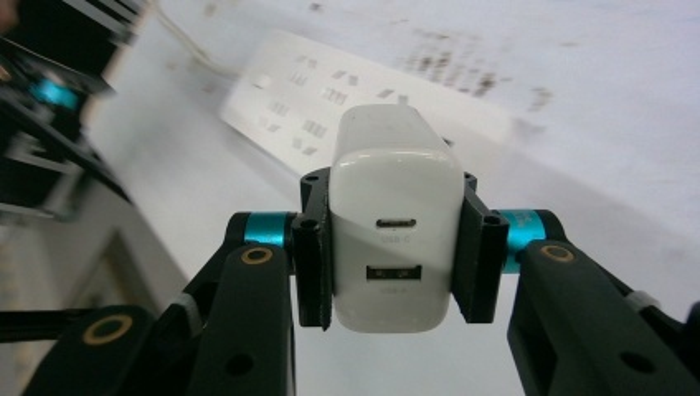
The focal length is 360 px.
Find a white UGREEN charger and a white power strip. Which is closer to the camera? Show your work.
White UGREEN charger: at (397, 177), depth: about 8.4 cm
White power strip: at (304, 80), depth: about 25.4 cm
Compare the depths: 8.4 < 25.4
Answer: white UGREEN charger
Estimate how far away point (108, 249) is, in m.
1.662
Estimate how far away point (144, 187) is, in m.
0.379
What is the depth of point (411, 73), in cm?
24.5
